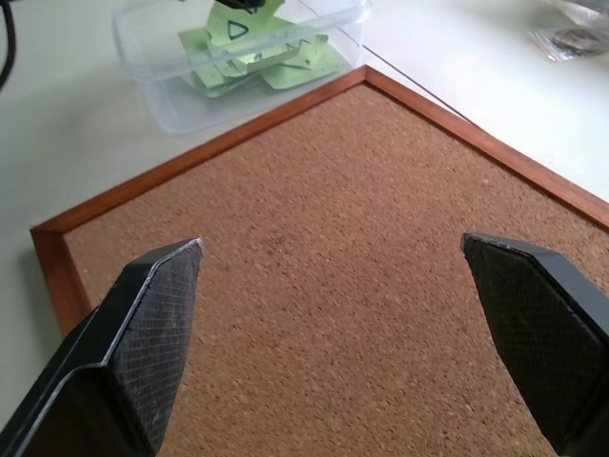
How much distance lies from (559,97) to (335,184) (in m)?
0.18

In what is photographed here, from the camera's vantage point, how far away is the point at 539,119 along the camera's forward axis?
0.26 m

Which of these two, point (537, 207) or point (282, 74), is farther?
point (282, 74)

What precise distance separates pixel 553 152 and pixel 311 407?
8.64 inches

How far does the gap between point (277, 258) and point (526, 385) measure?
6.19 inches

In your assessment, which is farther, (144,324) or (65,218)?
(65,218)

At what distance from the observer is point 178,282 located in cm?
8.4

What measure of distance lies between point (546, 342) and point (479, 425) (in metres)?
0.12

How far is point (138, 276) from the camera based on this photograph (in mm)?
73

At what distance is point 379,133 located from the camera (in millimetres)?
282

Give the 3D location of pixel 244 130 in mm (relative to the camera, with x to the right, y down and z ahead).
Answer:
(-44, -76, 292)

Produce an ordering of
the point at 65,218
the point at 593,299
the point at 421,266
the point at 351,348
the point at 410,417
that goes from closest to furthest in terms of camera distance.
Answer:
the point at 593,299, the point at 410,417, the point at 351,348, the point at 421,266, the point at 65,218

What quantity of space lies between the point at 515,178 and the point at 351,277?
13.3 cm

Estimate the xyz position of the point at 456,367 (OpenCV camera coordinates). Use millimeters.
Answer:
(73, 65, 174)

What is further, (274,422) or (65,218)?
(65,218)

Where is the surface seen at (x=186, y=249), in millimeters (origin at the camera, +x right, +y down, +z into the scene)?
(-28, 5, 91)

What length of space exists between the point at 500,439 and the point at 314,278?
11.2 centimetres

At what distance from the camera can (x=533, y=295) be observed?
7.2 centimetres

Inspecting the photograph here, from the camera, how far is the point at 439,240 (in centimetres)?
21.9

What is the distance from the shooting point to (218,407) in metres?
0.17

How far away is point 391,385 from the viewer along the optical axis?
172 millimetres

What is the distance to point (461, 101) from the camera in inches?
10.99

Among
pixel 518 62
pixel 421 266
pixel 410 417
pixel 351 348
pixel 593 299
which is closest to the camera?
pixel 593 299
